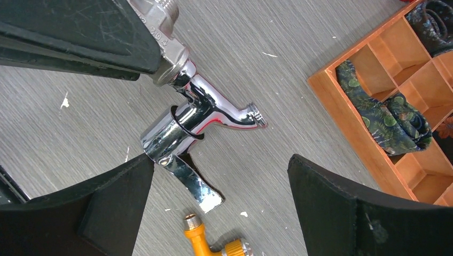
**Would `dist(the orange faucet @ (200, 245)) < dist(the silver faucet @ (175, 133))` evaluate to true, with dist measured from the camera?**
no

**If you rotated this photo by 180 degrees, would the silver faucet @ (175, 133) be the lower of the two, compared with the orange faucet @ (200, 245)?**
yes

